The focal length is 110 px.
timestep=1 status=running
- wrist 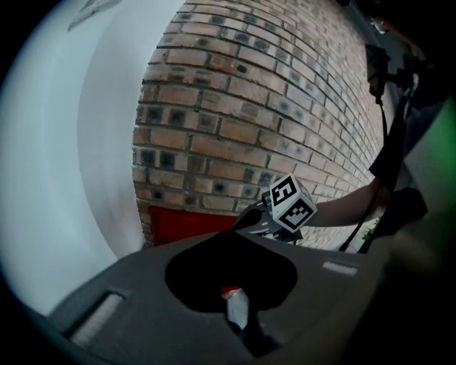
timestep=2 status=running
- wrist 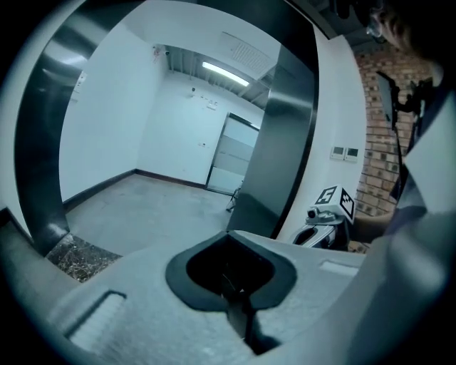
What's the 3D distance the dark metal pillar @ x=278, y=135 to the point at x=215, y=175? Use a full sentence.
A straight line from the dark metal pillar @ x=278, y=135 to the point at x=215, y=175 would be 307.7 cm long.
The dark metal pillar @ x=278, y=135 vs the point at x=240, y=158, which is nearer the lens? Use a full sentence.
The nearer to the camera, of the dark metal pillar @ x=278, y=135 and the point at x=240, y=158, is the dark metal pillar @ x=278, y=135.
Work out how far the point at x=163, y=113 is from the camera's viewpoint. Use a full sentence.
The estimated depth of the point at x=163, y=113 from the camera is 259.1 cm.
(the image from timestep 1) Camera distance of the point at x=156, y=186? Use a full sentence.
Along the camera's viewing axis, the point at x=156, y=186 is 31.0 cm out.
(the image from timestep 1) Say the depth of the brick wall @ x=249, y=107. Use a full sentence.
Relative to the camera, the brick wall @ x=249, y=107 sits at a depth of 26.8 cm.
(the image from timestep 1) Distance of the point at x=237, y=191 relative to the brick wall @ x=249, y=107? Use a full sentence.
The brick wall @ x=249, y=107 and the point at x=237, y=191 are 26.6 cm apart.
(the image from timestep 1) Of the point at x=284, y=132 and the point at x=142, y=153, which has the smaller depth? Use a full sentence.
Between the point at x=284, y=132 and the point at x=142, y=153, the one more in the foreground is the point at x=142, y=153.
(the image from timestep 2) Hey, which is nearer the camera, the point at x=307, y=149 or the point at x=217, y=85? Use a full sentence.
Between the point at x=217, y=85 and the point at x=307, y=149, the nearer to the camera turns out to be the point at x=307, y=149.
